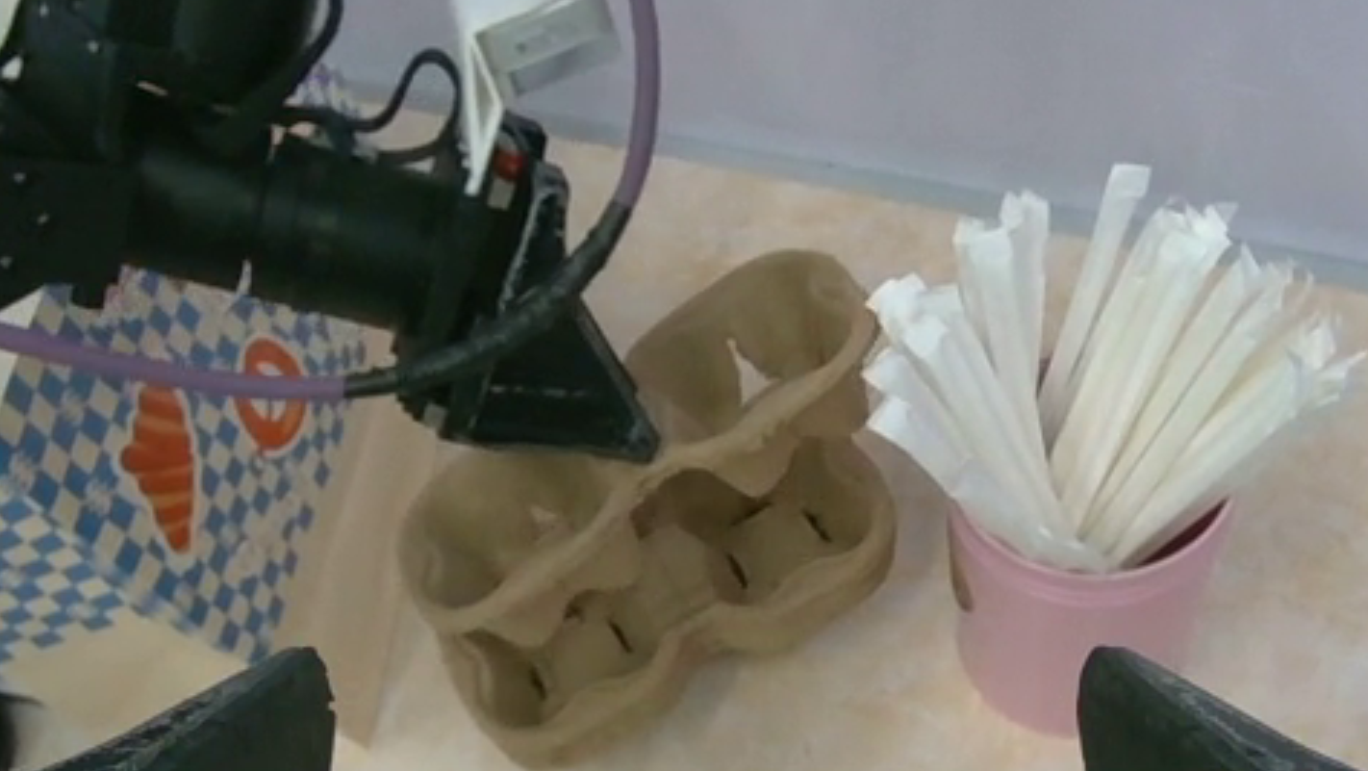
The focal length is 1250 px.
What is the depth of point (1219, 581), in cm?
60.1
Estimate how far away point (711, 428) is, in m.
0.538
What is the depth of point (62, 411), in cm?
44.1
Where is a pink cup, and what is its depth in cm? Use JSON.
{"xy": [1037, 613], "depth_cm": 47.9}
